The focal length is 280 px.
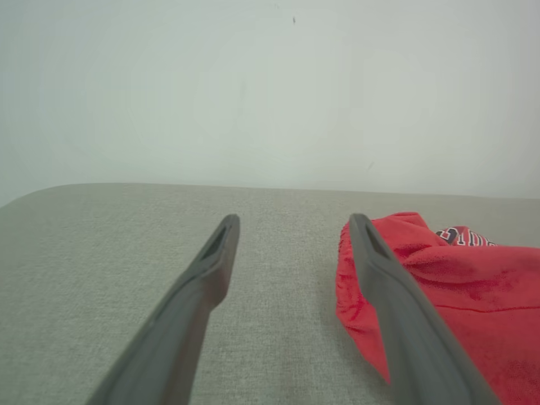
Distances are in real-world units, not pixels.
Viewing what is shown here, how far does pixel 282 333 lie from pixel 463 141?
579 millimetres

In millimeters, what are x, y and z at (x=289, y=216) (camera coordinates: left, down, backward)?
(-26, 18, -346)

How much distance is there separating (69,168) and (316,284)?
1.817 ft

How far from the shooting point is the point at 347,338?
0.198 metres

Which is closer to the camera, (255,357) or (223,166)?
(255,357)

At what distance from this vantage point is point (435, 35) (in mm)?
460

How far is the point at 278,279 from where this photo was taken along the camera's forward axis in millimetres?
248

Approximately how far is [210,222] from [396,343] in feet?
0.935

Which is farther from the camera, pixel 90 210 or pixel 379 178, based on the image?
pixel 379 178

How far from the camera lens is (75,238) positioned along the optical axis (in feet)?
0.997

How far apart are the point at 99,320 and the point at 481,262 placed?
0.278 metres

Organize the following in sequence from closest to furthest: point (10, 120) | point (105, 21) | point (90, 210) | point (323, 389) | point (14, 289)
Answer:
point (323, 389), point (14, 289), point (90, 210), point (105, 21), point (10, 120)

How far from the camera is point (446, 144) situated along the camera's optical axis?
55.0 cm

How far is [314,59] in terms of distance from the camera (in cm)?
47.9

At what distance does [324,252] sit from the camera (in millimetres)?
282

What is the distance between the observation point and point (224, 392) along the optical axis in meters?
0.169

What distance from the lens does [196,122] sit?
1.718 ft

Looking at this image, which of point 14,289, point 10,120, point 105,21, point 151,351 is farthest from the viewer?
point 10,120

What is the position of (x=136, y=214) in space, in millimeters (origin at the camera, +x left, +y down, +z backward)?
(165, 14, -349)

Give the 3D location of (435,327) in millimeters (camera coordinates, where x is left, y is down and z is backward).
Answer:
(-40, 30, -60)

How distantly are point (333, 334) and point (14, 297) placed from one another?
26.8cm

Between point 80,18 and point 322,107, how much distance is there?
0.423 metres
